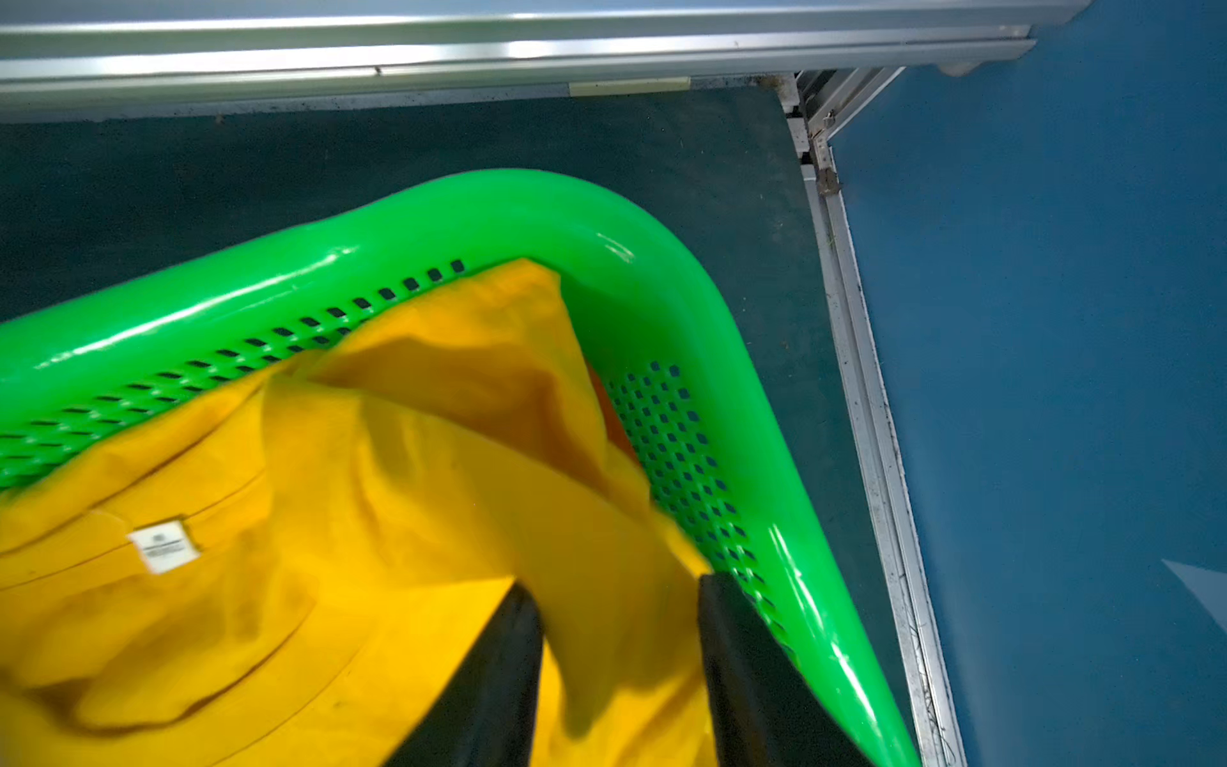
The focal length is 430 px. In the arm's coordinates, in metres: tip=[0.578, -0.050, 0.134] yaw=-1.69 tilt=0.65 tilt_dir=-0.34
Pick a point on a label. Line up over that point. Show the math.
Label: pixel (163, 544)
Where the gripper would land: (572, 524)
Gap right in the image ~ -0.148 m
Gap up in the image ~ 0.002 m
Image right, in the arm's axes = (cos(yaw), sin(yaw)) = (cos(-1.69), sin(-1.69)) = (-0.119, -0.993)
Image up, in the arm's axes = (-sin(yaw), cos(yaw)) = (0.993, -0.119)
Move = gap right * image right + gap up * image up = -0.148 * (-0.119, -0.993) + 0.002 * (0.993, -0.119) = (0.020, 0.147) m
Goal = tip + move = (0.578, -0.050) + (0.020, 0.147) = (0.598, 0.097) m
Distance to move = sqrt(0.020**2 + 0.147**2) = 0.148 m
Lined up before moving (within 0.02 m)? 0.148 >= 0.02, so no
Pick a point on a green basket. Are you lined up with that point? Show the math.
Green basket: pixel (121, 353)
Where the gripper would land: (572, 524)
Gap right in the image ~ -0.134 m
Gap up in the image ~ 0.058 m
Image right, in the arm's axes = (cos(yaw), sin(yaw)) = (cos(-1.69), sin(-1.69)) = (-0.119, -0.993)
Image up, in the arm's axes = (-sin(yaw), cos(yaw)) = (0.993, -0.119)
Move = gap right * image right + gap up * image up = -0.134 * (-0.119, -0.993) + 0.058 * (0.993, -0.119) = (0.074, 0.126) m
Goal = tip + move = (0.578, -0.050) + (0.074, 0.126) = (0.652, 0.076) m
Distance to move = sqrt(0.074**2 + 0.126**2) = 0.146 m
Lined up (within 0.02 m)? 0.146 >= 0.02, so no
